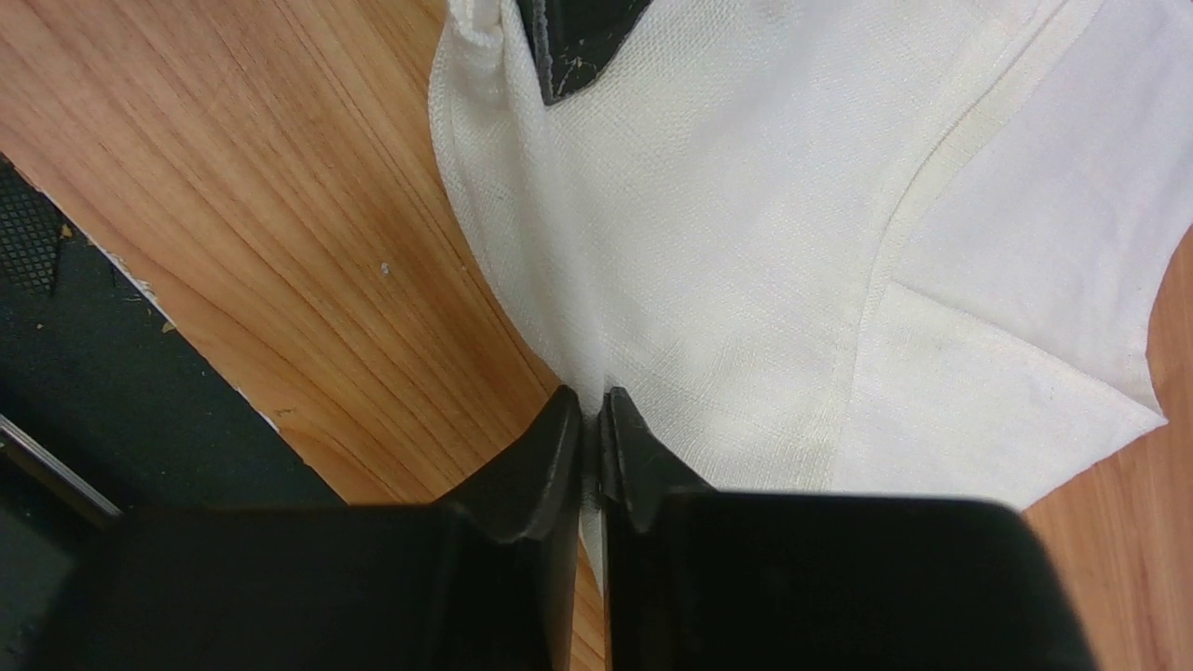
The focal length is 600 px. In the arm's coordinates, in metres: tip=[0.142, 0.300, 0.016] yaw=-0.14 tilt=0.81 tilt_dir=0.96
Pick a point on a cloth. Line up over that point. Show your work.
Cloth: pixel (734, 264)
Going straight down, the gripper lands at: (580, 398)
Gap right in the image ≈ 0.043 m
Gap up in the image ≈ 0.032 m
Image right, in the arm's axes = (cos(yaw), sin(yaw)) = (cos(-0.14), sin(-0.14)) = (0.990, -0.140)
Image up, in the arm's axes = (-sin(yaw), cos(yaw)) = (0.140, 0.990)
Move = gap right * image right + gap up * image up = 0.043 * (0.990, -0.140) + 0.032 * (0.140, 0.990) = (0.047, 0.026) m
Goal = tip + move = (0.142, 0.300) + (0.047, 0.026) = (0.189, 0.326) m
Length of the move = sqrt(0.047^2 + 0.026^2) = 0.054 m
Lined up already (within 0.02 m)? 0.054 >= 0.02, so no
